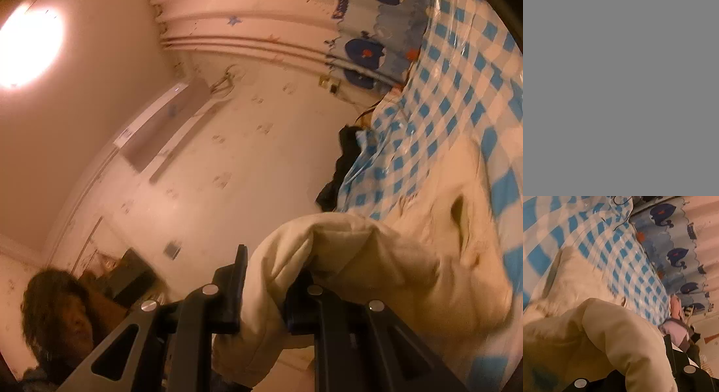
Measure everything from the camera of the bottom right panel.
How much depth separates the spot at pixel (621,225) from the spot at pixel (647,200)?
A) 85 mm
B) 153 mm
B
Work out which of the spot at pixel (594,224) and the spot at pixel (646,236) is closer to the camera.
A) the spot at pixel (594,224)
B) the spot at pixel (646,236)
A
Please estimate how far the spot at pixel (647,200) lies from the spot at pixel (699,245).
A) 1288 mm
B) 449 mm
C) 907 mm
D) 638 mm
D
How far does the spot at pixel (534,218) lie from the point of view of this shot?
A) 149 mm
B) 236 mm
B
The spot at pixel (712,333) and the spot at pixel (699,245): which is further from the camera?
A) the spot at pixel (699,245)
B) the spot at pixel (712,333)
B
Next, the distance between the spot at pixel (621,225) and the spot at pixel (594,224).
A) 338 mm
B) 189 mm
A
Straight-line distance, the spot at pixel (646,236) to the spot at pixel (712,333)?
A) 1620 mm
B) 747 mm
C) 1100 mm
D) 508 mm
A
